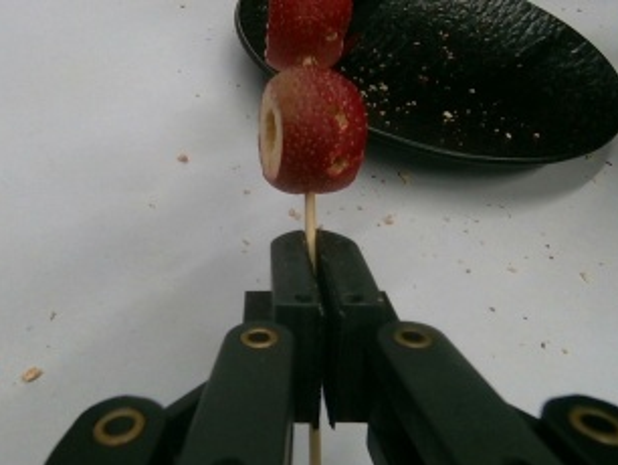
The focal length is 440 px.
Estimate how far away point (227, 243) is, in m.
0.163
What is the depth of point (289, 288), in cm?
8.3
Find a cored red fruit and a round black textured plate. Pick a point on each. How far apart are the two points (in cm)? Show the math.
Cored red fruit: pixel (314, 128), depth ≈ 8.1 cm
Round black textured plate: pixel (491, 87), depth ≈ 23.8 cm
Gap across the image ≈ 13.1 cm
Depth gap = 23.8 − 8.1 = 15.7 cm
Total distance = √(gap across the image² + depth gap²) = √(13.1² + 15.7²) = 20.4 cm
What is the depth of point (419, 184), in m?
0.194
